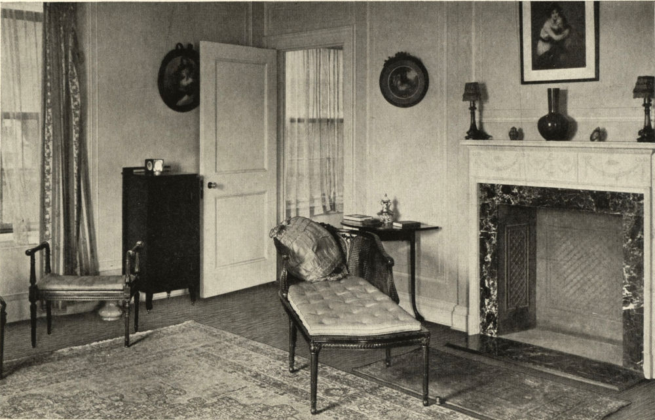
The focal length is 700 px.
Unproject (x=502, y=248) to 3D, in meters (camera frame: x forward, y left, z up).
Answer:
(5.08, -1.27, -0.28)

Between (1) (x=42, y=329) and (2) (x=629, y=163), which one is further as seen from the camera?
(1) (x=42, y=329)

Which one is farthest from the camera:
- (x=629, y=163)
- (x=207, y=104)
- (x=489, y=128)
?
(x=207, y=104)

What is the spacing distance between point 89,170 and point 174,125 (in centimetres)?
93

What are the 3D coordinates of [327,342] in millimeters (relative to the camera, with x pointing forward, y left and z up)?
(3621, 2, -687)

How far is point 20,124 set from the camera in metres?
5.30

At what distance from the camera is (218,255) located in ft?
21.0

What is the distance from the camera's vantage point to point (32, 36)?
5.29m

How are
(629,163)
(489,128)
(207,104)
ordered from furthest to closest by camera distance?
(207,104)
(489,128)
(629,163)

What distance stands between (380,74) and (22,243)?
10.3ft

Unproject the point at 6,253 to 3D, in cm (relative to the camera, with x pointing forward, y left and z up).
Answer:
(534, 246, -34)

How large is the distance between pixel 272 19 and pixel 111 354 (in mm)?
3589

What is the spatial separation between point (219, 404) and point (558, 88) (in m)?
2.91

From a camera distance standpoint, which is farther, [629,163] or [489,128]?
[489,128]

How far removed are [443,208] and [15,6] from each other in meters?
3.55

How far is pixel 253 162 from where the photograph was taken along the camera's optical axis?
21.7 ft

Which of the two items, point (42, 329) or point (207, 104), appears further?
point (207, 104)

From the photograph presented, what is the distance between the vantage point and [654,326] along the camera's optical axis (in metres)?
4.20

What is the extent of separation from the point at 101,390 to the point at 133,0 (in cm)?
341

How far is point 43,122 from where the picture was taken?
17.7 feet

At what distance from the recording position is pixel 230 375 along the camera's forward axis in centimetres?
424

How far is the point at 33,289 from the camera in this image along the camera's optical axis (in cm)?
472

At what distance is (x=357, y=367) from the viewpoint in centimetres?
436
